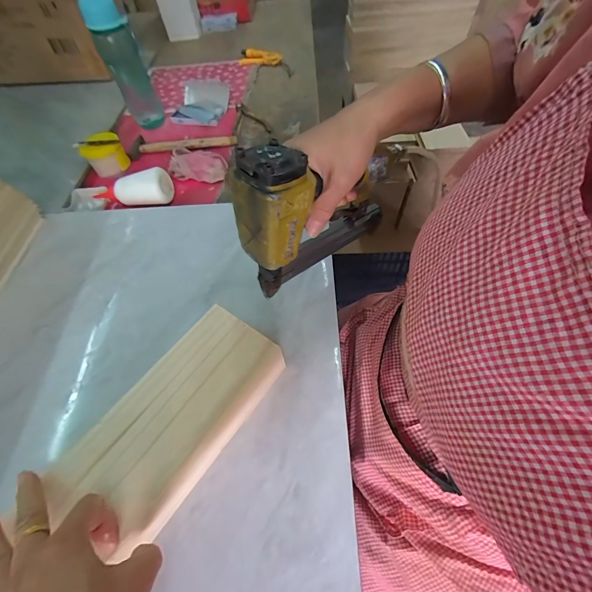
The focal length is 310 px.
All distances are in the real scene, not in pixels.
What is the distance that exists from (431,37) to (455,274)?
2.832 feet

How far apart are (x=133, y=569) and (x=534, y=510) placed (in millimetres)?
244

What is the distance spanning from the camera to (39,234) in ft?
1.800

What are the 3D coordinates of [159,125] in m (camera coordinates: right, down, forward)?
(-0.361, -0.450, 0.810)

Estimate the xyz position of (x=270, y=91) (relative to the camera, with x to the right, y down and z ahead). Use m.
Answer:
(-0.070, -0.547, 0.822)

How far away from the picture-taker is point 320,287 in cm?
45.0

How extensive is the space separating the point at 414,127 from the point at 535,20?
0.118 metres

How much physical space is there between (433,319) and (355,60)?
0.853m

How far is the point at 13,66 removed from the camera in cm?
88.6

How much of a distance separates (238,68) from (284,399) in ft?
3.257

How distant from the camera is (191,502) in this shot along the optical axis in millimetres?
313

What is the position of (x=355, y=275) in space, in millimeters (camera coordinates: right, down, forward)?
(184, -63, 956)

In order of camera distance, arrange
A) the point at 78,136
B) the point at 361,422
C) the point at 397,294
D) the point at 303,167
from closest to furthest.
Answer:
the point at 303,167 → the point at 361,422 → the point at 397,294 → the point at 78,136

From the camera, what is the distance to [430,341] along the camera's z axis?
190mm

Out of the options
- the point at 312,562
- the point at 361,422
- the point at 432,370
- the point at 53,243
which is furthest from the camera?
the point at 53,243

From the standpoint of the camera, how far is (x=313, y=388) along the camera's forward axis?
0.372 m

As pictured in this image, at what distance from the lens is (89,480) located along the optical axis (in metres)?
0.273

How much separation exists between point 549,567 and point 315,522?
218 mm

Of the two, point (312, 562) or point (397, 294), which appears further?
point (397, 294)

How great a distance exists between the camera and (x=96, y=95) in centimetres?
86.5

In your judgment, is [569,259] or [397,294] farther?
[397,294]

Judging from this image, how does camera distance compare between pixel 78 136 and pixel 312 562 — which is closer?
pixel 312 562

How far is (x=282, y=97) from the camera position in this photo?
31.49 inches
